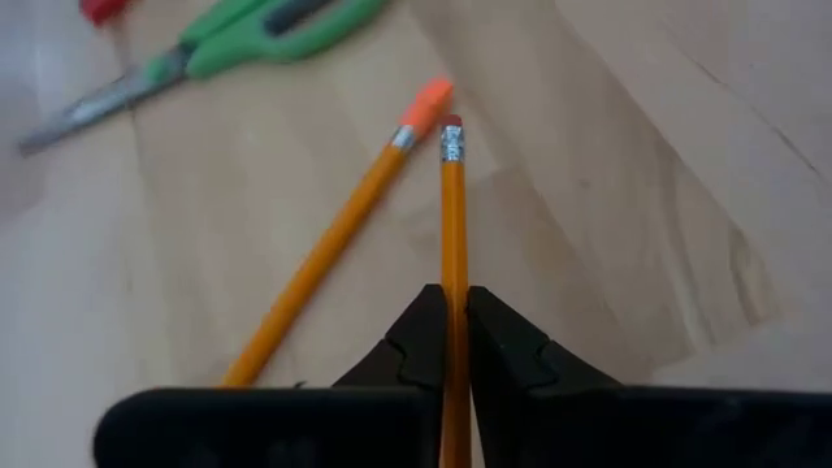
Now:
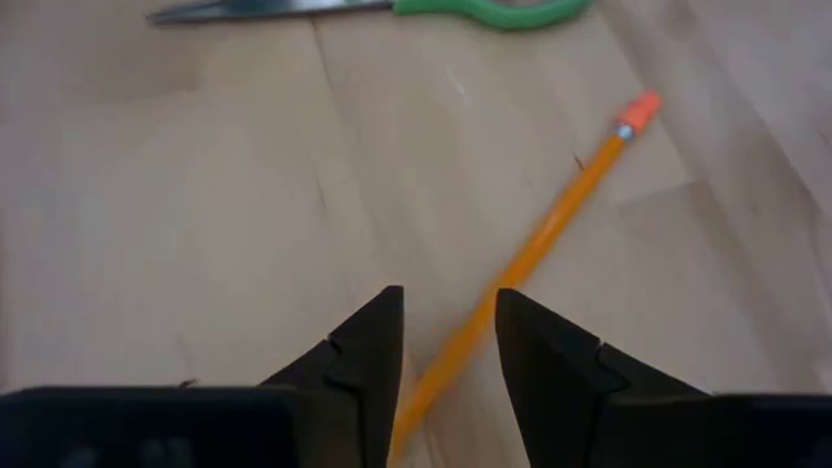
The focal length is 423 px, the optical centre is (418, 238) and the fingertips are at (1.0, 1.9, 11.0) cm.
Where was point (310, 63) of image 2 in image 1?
[126, 149]
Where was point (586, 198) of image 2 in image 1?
[368, 214]
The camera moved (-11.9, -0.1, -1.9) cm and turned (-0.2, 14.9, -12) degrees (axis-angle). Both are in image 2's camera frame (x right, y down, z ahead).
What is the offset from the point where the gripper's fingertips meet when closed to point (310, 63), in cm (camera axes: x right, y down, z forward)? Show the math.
In image 1: (126, 149)
Lens distortion: small
Corrected for the turn = (126, 149) rotated by (0.2, -14.9, 12) degrees = (-42, 37)
Shift in x = -42 − 310 = -352 px
Pixels from centre = -42 − 418 = -460 px
Depth = (focal length × move right − pixels from centre × move ahead) ÷ shift = (423 × (-11.9) − (-460) × (-1.9)) ÷ (-352) = (-5033.7 − 874) ÷ (-352) = -5907.7 ÷ (-352) = 16.8 cm
Right of the camera = (x − centre x) × depth ÷ focal length = (310 − 418) × 16.8 ÷ 423 = -4.3 cm
Down from the camera = (y − centre y) × depth ÷ focal length = (63 − 238) × 16.8 ÷ 423 = -7.0 cm
Offset = (right, down, depth) − fingertips = (-4.3, -7.0, 16.8) − (1.0, 1.9, 11.0) = (-5.3, -8.9, 5.8) cm
Between the fingers? no
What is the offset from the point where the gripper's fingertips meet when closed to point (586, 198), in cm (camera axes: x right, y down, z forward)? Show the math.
In image 1: (368, 214)
Lens distortion: small
Corrected for the turn = (368, 214) rotated by (0.2, -14.9, 12) degrees = (258, 188)
Shift in x = 258 − 586 = -328 px
Pixels from centre = 258 − 418 = -160 px
Depth = (focal length × move right − pixels from centre × move ahead) ÷ shift = (423 × (-11.9) − (-160) × (-1.9)) ÷ (-328) = (-5033.7 − 304) ÷ (-328) = -5337.7 ÷ (-328) = 16.3 cm
Right of the camera = (x − centre x) × depth ÷ focal length = (586 − 418) × 16.3 ÷ 423 = 6.5 cm
Down from the camera = (y − centre y) × depth ÷ focal length = (198 − 238) × 16.3 ÷ 423 = -1.5 cm
Offset = (right, down, depth) − fingertips = (6.5, -1.5, 16.3) − (1.0, 1.9, 11.0) = (5.5, -3.4, 5.3) cm
Between the fingers? no
